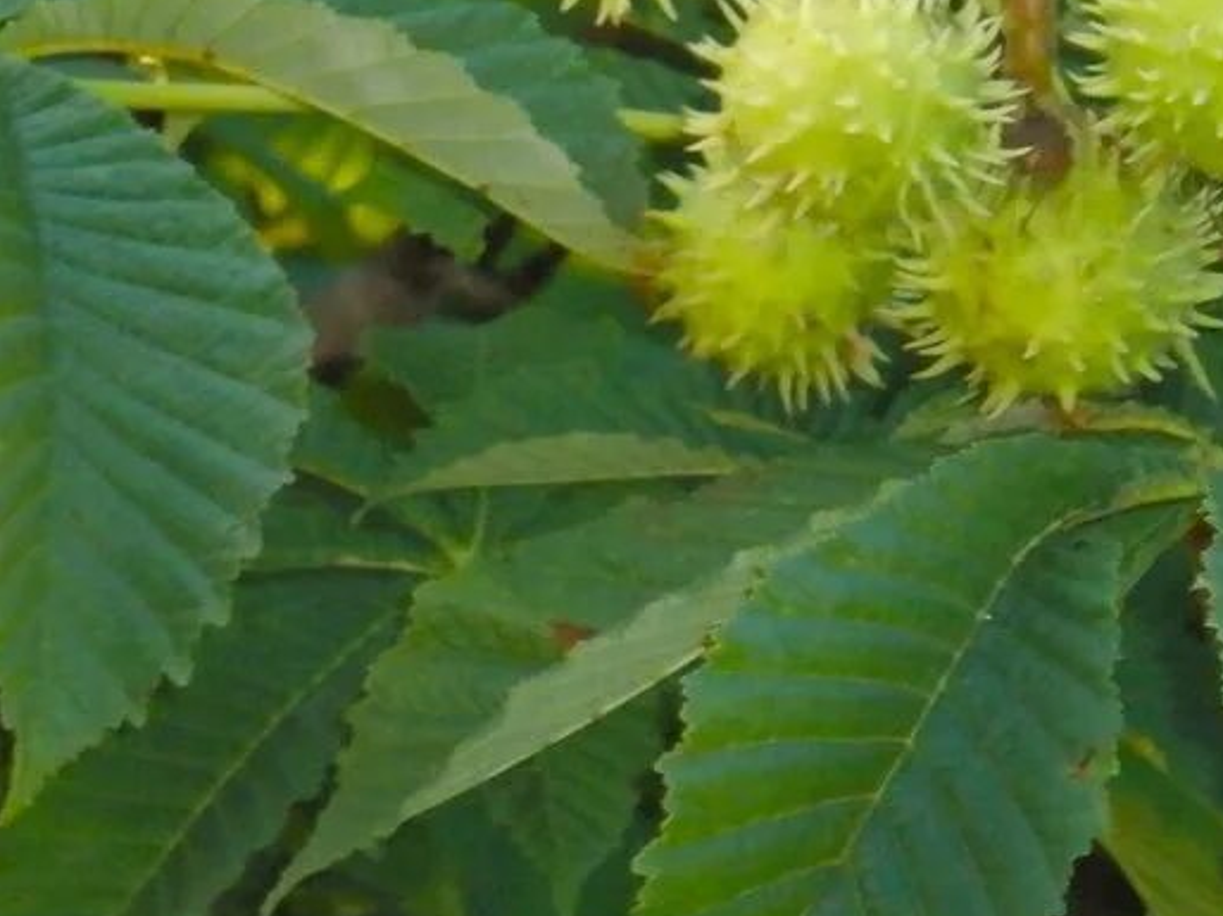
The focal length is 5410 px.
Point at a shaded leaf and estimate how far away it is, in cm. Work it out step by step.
Location: (101, 400)
Opposite edges: (65, 79), (117, 719)
Span in pixels = sqrt((117 - 65)^2 + (719 - 79)^2) = 642 px
True span ≈ 10.1 cm
Depth = focal length * true span / span in pixels = 5410 * 10.1 / 642 = 85.1 cm
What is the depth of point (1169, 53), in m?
0.878
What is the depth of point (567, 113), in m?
0.914
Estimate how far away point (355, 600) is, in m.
1.046
